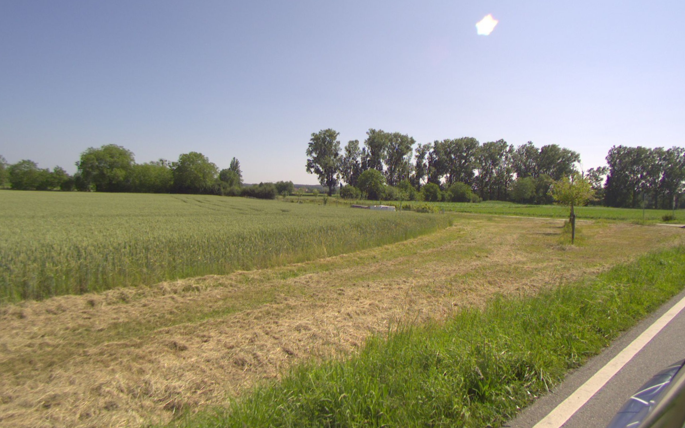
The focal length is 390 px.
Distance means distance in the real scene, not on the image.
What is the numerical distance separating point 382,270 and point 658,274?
19.6 ft

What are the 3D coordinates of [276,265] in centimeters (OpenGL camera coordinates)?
(-182, -135, -1087)

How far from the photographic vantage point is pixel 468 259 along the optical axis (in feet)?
43.7

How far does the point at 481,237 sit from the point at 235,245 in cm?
1432

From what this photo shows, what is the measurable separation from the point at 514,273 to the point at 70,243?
35.9 ft

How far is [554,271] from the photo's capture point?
11.2 meters

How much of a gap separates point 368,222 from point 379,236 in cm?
117

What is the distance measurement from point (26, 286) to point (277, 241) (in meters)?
6.46

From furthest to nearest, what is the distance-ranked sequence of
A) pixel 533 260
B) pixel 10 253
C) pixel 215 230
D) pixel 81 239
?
1. pixel 533 260
2. pixel 215 230
3. pixel 81 239
4. pixel 10 253

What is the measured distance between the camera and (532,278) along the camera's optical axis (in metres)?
10.3

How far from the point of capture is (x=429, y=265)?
38.9 ft

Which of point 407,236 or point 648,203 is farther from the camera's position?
point 648,203

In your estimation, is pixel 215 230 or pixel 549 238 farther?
pixel 549 238

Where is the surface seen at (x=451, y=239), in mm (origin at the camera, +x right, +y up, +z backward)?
(5261, -1192, -19382)

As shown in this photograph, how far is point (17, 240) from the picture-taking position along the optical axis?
28.4 feet

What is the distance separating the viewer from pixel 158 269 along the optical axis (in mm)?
8588

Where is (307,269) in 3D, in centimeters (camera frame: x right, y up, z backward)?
(-95, -143, -1071)

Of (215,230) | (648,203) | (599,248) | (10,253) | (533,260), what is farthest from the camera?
(648,203)

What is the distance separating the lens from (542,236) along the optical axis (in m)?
23.1

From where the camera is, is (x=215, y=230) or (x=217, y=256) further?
(x=215, y=230)

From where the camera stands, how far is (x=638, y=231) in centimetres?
2762

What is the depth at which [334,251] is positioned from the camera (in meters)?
13.2

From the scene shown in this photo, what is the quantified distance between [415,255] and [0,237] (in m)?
11.9
